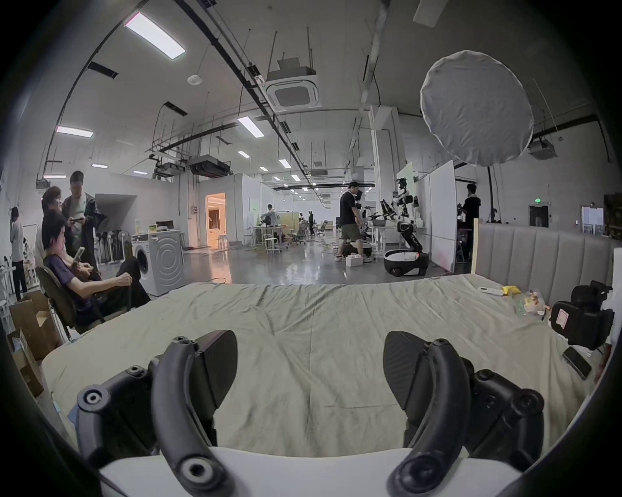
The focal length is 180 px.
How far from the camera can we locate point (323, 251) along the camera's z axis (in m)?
5.221

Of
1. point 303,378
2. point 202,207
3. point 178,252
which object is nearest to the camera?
point 303,378

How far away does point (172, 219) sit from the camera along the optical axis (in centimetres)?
605.9

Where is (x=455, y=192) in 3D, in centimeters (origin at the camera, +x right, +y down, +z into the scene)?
(211.1, -83.5, 208.0)

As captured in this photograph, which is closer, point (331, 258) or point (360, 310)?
point (360, 310)

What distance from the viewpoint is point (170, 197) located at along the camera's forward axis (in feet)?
19.212

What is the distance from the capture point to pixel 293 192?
288.76 inches

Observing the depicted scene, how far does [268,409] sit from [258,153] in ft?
26.819

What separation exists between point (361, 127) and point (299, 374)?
7.499 meters

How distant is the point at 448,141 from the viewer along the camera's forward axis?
36.50 inches

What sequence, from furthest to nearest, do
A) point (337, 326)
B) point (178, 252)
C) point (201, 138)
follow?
point (201, 138), point (178, 252), point (337, 326)

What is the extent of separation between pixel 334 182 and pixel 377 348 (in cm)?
766.2

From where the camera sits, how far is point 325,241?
6.686 meters

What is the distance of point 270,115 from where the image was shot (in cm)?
405.0

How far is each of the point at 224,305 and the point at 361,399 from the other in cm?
69.3

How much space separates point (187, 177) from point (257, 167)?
3.061 meters

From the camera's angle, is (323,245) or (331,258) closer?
(331,258)

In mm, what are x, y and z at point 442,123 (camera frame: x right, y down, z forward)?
(894, -859, 856)

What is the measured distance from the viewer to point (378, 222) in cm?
391.4

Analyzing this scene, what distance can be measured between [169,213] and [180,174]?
167.2cm

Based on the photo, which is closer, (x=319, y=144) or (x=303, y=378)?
(x=303, y=378)

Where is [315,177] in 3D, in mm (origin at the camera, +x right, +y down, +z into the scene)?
(171, -3091, 7543)

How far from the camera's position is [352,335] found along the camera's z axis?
1.755 ft
